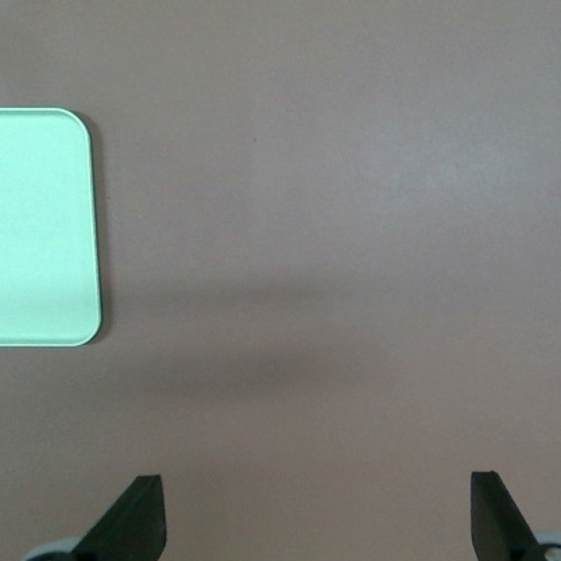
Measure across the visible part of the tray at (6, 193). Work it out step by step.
Actual span ≈ 26.5 cm
Opposite edges: (9, 109), (9, 344)
Span in pixels = 344 − 109 = 235 px
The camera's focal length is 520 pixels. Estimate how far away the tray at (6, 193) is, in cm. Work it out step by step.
Distance from the camera = focal length × actual span / span in pixels = 520 × 26.5 / 235 = 58.6 cm
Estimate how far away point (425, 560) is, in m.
0.65
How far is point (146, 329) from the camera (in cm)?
60.6
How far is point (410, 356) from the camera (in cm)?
60.9
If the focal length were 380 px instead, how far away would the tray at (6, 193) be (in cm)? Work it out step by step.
Distance from the camera = focal length × actual span / span in pixels = 380 × 26.5 / 235 = 42.9 cm
